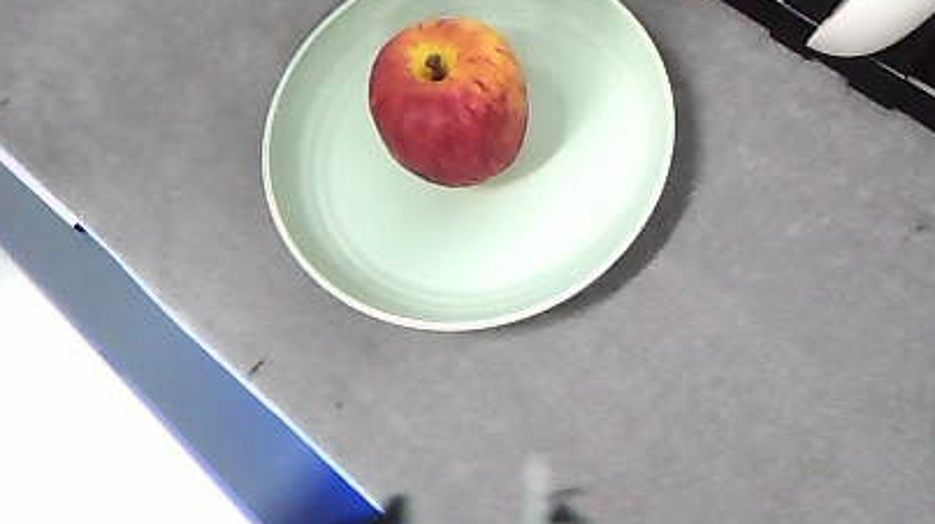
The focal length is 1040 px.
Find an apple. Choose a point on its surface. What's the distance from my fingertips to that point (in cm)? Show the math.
Where the fingertips would meet: at (476, 523), depth ~ 13.4 cm
Apple: at (448, 100), depth ~ 45.1 cm
Forward = object depth - fingertip depth = 45.1 - 13.4 = 31.7 cm
Right of the fingertips ~ -1.2 cm
Down from the fingertips ~ -12.1 cm
Straight-line distance = sqrt(forward**2 + right**2 + down**2) = sqrt(31.7**2 + (-1.2)**2 + (-12.1)**2) = 34.0 cm
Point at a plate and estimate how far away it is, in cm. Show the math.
Pixel: (576, 142)
Opposite edges: (261, 143), (673, 143)
Size in pixels = 673 - 261 = 412 px
Real size ~ 19.7 cm
Depth = focal length * real size / size in pixels = 1040 * 19.7 / 412 = 49.7 cm
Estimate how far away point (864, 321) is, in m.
0.461
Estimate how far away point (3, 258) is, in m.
0.547
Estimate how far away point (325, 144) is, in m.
0.516
